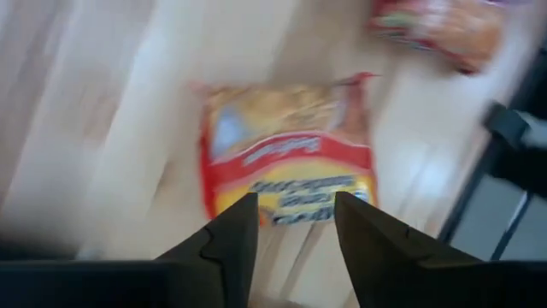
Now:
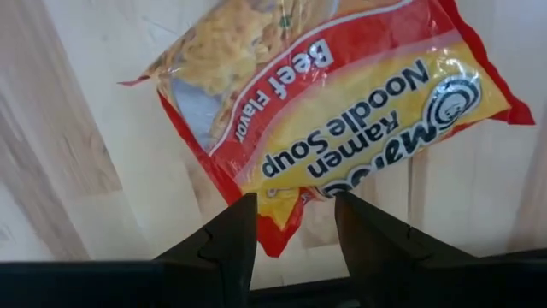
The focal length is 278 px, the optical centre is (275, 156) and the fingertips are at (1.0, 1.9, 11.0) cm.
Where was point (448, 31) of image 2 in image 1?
[367, 169]
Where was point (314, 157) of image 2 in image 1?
[284, 195]
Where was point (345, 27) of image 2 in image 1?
[331, 140]
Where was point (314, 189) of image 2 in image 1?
[273, 213]
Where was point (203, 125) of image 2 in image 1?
[226, 143]
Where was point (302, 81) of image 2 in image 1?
[298, 151]
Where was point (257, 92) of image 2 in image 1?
[273, 143]
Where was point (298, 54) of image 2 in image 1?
[304, 137]
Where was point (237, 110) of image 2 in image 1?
[256, 146]
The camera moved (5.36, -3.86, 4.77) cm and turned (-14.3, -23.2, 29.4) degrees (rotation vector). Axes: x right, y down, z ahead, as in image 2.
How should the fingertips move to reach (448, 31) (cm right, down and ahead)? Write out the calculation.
In image 1: (367, 169)
Lens distortion: small
With the camera's turn undone = (367, 169) rotated by (14.3, 23.2, -29.4) degrees = (496, -3)
Shift in x = 496 - 448 = 48 px
Pixels from centre = 496 - 275 = 221 px
Depth = (focal length · move right - pixels from centre · move ahead) / shift = (278 · 5.36 - 221 · 4.77) / 48 = (1490.08 - 1054.17) / 48 = 435.91 / 48 = 9.1 cm
Right of the camera = (x - centre x) · depth / focal length = (448 - 275) · 9.1 / 278 = 5.7 cm
Down from the camera = (y - centre y) · depth / focal length = (31 - 156) · 9.1 / 278 = -4.1 cm
From the fingertips = (right, down, depth) - fingertips = (5.7, -4.1, 9.1) - (1.0, 1.9, 11.0) = (4.7, -6.0, -1.9) cm
If I closed now, would that point be between the fingertips? no
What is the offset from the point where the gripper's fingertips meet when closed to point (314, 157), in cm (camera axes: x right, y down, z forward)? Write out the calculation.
In image 1: (284, 195)
Lens distortion: small
With the camera's turn undone = (284, 195) rotated by (14.3, 23.2, -29.4) degrees = (402, 86)
Shift in x = 402 - 314 = 88 px
Pixels from centre = 402 - 275 = 127 px
Depth = (focal length · move right - pixels from centre · move ahead) / shift = (278 · 5.36 - 127 · 4.77) / 88 = (1490.08 - 605.79) / 88 = 884.29 / 88 = 10.0 cm
Right of the camera = (x - centre x) · depth / focal length = (314 - 275) · 10.0 / 278 = 1.4 cm
Down from the camera = (y - centre y) · depth / focal length = (157 - 156) · 10.0 / 278 = 0.0 cm
From the fingertips = (right, down, depth) - fingertips = (1.4, 0.0, 10.0) - (1.0, 1.9, 11.0) = (0.4, -1.9, -1.0) cm
If I closed now, would that point be between the fingertips? no
